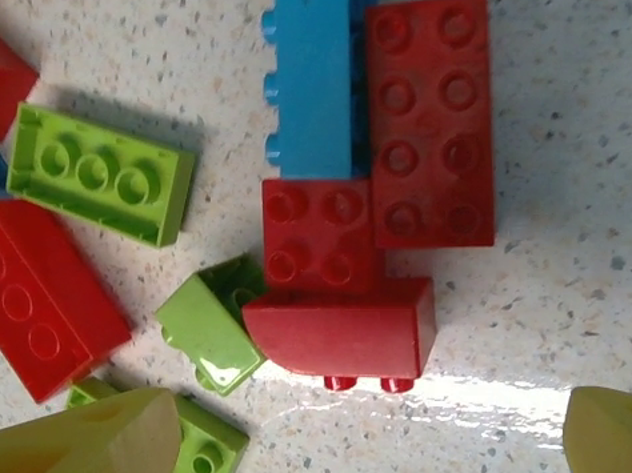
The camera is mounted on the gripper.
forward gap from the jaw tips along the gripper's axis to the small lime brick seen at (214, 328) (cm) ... 5
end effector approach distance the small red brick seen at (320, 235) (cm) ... 6
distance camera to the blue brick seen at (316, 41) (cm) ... 13
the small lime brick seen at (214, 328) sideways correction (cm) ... left by 4
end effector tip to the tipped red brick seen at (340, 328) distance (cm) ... 4
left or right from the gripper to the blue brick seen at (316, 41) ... left
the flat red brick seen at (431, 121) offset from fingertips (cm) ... right by 2, up by 4 and forward by 6
